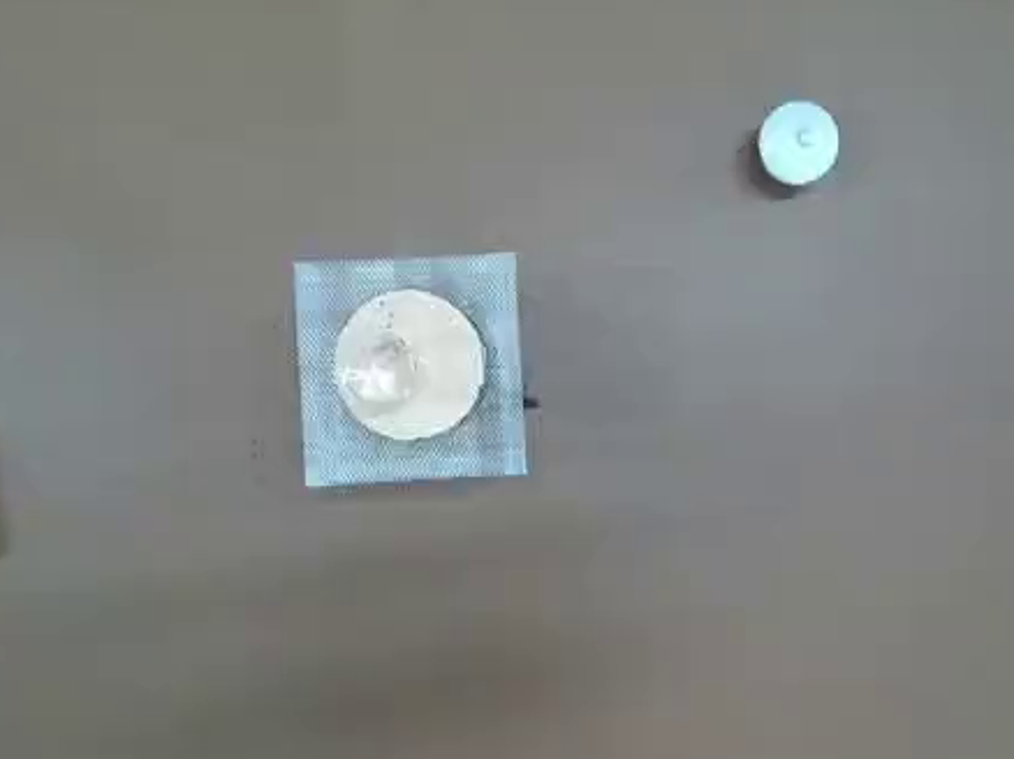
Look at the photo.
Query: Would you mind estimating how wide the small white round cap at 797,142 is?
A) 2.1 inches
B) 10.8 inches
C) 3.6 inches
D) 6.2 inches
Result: A)
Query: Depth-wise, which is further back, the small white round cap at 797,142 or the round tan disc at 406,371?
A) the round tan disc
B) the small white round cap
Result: B)
